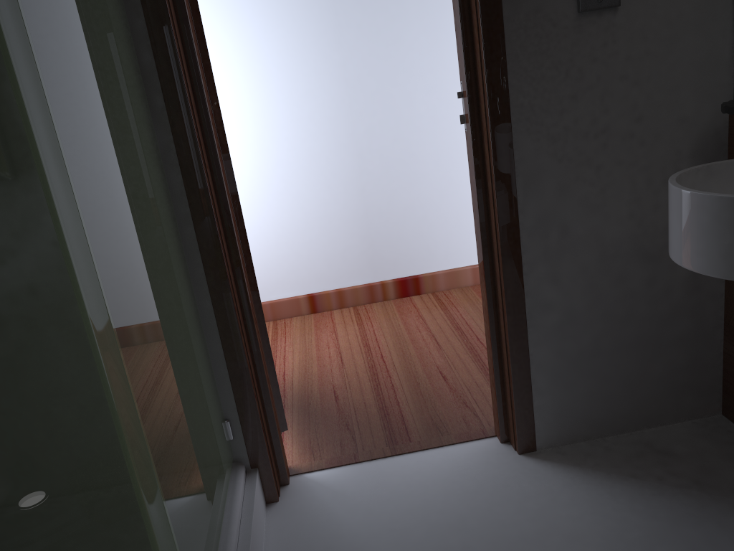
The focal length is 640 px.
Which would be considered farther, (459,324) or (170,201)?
(459,324)

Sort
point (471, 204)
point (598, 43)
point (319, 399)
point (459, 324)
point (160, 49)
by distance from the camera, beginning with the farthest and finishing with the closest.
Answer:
point (471, 204), point (459, 324), point (319, 399), point (598, 43), point (160, 49)

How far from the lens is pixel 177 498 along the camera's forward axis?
123 centimetres

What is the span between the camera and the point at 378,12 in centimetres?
304

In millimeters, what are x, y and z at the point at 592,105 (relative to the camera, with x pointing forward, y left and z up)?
(1685, -597, 449)

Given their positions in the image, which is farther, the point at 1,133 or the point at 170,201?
the point at 170,201

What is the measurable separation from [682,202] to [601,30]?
59 centimetres

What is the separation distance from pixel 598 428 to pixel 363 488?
752 mm

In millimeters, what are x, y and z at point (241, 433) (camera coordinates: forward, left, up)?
(1847, 364, -459)

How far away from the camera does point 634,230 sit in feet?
5.90

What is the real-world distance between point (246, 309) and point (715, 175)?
125cm

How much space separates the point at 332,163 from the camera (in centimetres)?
322

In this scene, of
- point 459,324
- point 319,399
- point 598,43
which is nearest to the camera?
point 598,43

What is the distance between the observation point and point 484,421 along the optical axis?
2.17m

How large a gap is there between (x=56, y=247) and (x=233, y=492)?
103 cm

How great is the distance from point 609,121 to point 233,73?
1.95m

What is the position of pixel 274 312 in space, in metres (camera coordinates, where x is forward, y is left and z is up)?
(3.39, 0.49, -0.20)

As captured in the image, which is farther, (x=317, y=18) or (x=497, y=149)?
(x=317, y=18)

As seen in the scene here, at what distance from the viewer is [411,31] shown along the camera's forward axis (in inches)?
121

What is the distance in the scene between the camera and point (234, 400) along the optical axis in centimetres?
181

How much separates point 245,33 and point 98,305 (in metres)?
2.40

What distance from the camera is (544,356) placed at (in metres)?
1.88

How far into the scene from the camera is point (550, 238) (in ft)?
5.84
